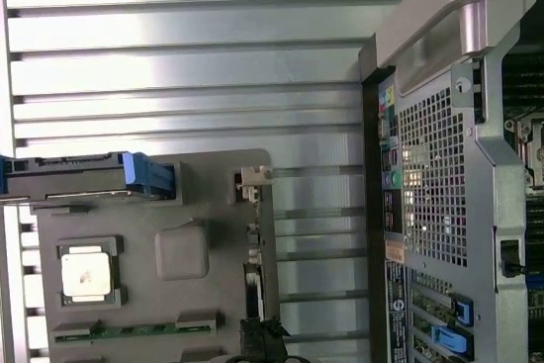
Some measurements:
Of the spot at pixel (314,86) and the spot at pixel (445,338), the spot at pixel (445,338) is higher.
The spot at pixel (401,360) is 16 mm above the table.
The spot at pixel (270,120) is 0 mm above the table.
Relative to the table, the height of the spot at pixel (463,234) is 138 mm.
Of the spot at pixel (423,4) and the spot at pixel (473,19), the spot at pixel (473,19) is higher.
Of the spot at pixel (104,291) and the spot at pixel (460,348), the spot at pixel (104,291) is lower.
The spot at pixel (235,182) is 42 mm above the table.
